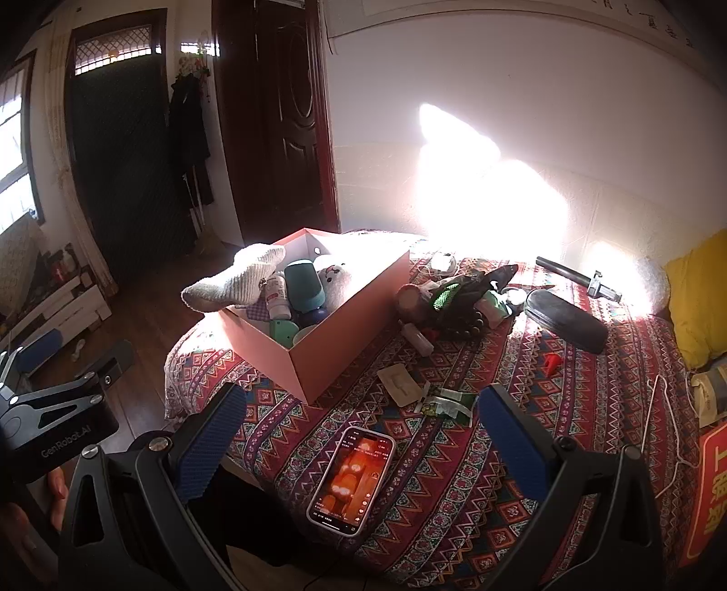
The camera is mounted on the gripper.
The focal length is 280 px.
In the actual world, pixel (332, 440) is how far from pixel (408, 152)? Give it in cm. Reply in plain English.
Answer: The distance is about 80.6 cm.
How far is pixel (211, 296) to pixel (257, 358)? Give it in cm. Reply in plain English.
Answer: It comes to 12.3 cm.
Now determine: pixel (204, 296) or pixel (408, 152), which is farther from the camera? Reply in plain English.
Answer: It's pixel (408, 152).
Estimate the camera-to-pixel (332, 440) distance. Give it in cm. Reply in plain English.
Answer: Roughly 34.9 cm.
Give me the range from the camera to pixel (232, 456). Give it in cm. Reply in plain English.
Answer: 35.1 cm or so.
